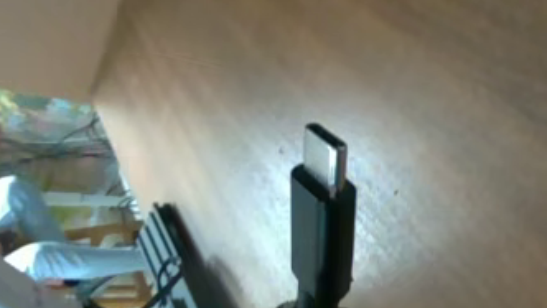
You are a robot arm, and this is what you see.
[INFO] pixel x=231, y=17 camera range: 0.574 m.
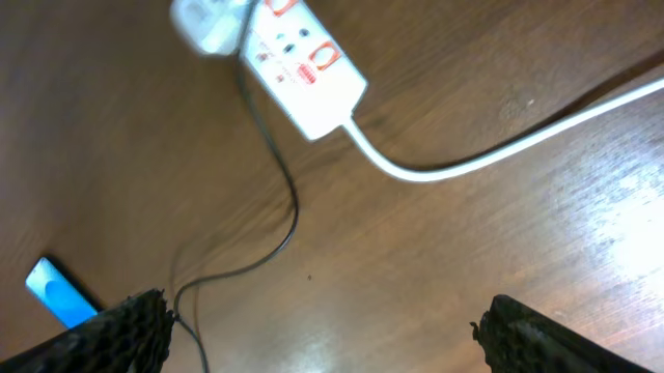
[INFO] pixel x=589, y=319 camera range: 0.300 m.
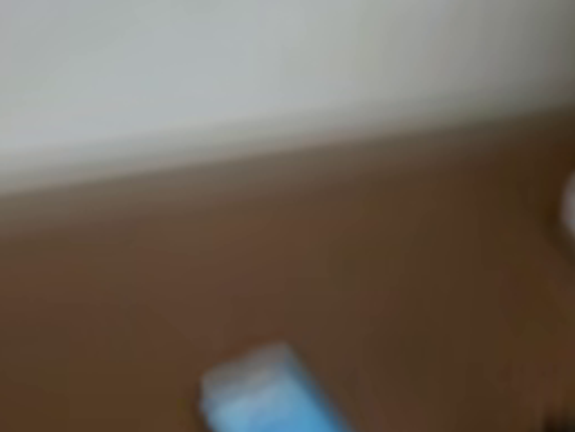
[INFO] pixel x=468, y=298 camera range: 0.642 m.
